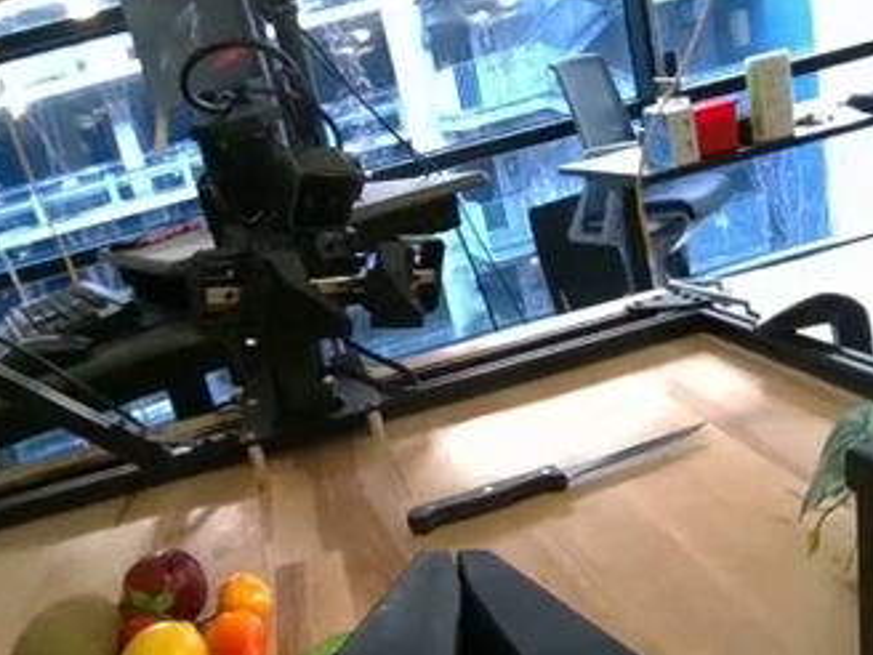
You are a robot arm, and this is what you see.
Which edge of the image, right or left, is the gripper closer to than the fruit @ [67, 640] is?
A: right
B: left
A
A gripper heading camera-left to come level with the fruit @ [67, 640] halts here. Which error is this, stopped short or overshot?
A: overshot
B: stopped short
B
